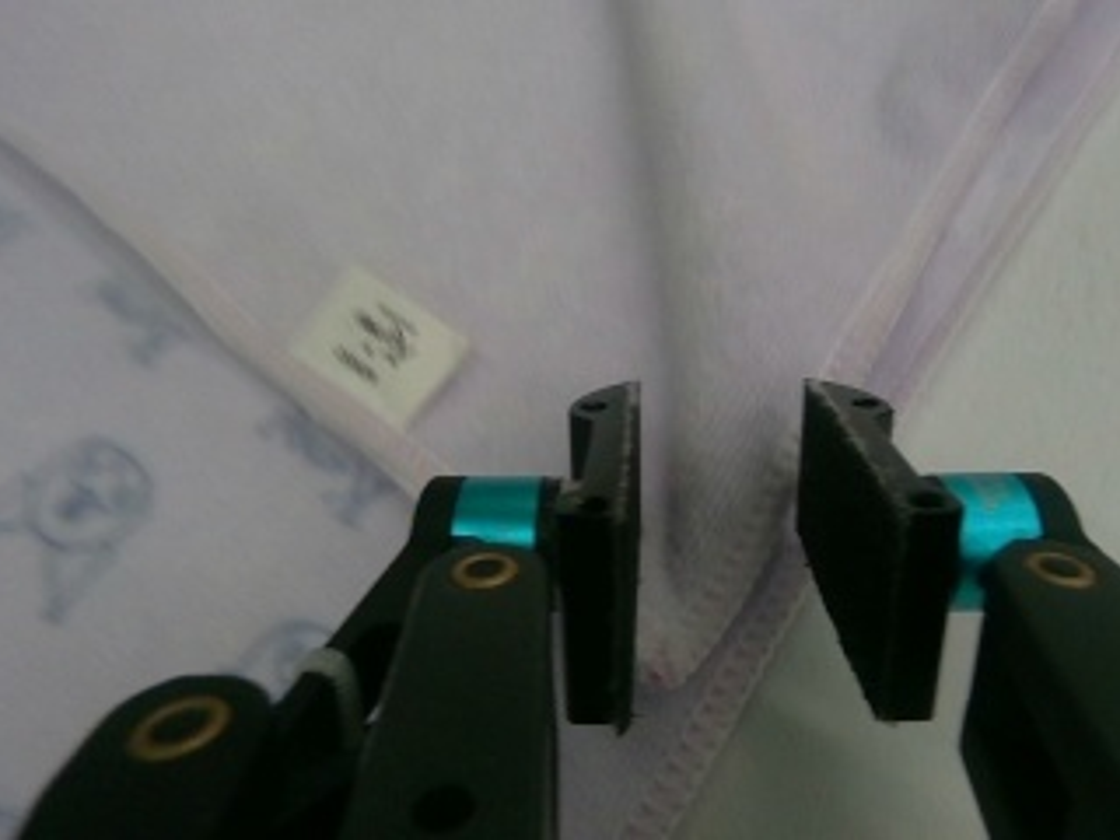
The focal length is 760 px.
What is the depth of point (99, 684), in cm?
10.9
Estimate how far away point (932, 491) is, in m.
0.073
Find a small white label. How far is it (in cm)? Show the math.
Pixel: (379, 344)
Opposite edges: (346, 394), (412, 303)
Apparent span = √((412 - 346)² + (394 - 303)²) = 112 px
Physical span ≈ 2.1 cm
Depth = focal length · physical span / apparent span = 760 · 2.1 / 112 = 14.2 cm
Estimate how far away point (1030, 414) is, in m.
0.124
